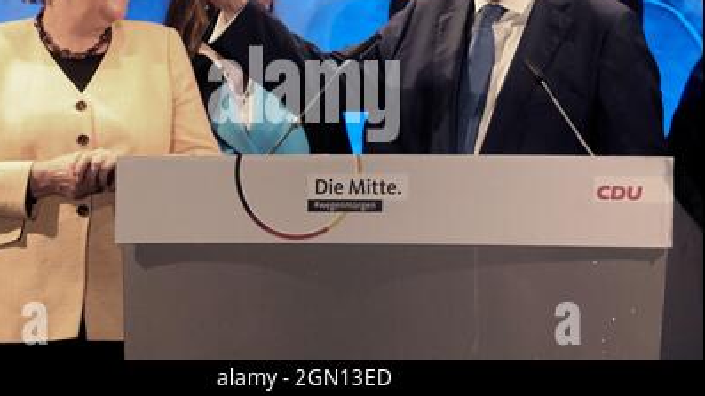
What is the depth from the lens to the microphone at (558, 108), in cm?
810.2
